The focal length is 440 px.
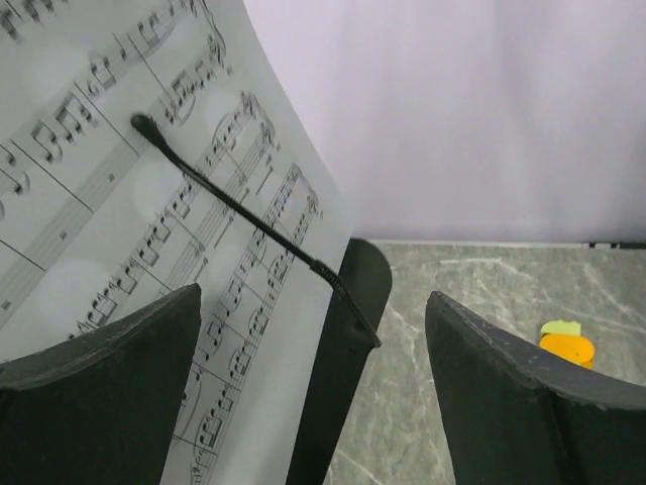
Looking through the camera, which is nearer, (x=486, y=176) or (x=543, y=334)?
(x=543, y=334)

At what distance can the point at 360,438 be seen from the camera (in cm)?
61.3

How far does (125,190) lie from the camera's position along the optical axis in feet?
0.450

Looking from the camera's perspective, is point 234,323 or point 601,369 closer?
point 234,323

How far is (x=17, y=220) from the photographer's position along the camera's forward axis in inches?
4.40

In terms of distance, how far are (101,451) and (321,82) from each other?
2.159 ft

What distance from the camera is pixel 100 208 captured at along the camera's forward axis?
5.12 inches

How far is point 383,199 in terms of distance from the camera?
0.823m

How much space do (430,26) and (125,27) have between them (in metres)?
0.510

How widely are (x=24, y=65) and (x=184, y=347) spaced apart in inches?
3.40

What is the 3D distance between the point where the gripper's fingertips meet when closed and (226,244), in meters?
0.046

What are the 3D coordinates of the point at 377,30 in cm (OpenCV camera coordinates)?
(7.3, -28.3, 58.2)

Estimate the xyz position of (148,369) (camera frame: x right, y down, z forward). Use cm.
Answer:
(-4.2, 3.1, 10.5)

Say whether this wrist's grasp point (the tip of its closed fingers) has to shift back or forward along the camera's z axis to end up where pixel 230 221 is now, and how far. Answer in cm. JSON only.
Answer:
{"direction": "forward", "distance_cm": 2.6}

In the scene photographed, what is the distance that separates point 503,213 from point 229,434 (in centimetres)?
68.5

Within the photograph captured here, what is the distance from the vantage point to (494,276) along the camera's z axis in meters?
0.706

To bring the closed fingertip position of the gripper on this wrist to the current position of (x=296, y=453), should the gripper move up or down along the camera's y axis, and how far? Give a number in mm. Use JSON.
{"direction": "down", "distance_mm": 69}

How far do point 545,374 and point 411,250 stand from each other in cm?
74.3

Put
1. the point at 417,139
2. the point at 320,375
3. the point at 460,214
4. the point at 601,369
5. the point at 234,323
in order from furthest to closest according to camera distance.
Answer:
the point at 460,214, the point at 417,139, the point at 601,369, the point at 320,375, the point at 234,323

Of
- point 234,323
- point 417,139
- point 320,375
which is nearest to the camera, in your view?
point 234,323

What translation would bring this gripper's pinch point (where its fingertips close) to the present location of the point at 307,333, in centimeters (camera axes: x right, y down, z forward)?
(-0.4, 2.5, 5.6)

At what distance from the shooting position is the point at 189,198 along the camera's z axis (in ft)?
0.519

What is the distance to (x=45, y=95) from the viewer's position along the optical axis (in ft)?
0.382

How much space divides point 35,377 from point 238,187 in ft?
0.386

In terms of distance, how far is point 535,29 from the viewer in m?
0.514

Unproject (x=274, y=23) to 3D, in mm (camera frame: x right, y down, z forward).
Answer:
(-70, -315, 628)

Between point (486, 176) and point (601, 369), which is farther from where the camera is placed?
point (486, 176)
